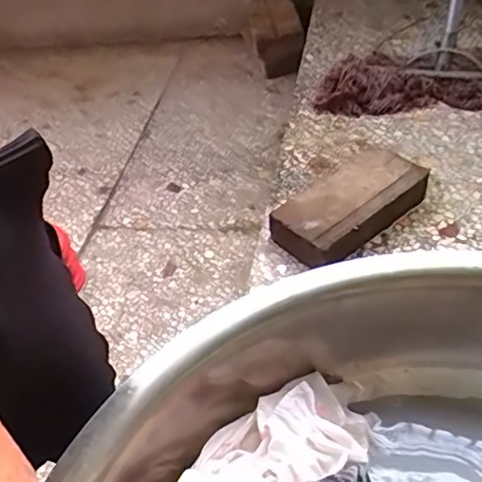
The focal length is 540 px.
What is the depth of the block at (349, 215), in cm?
75.5
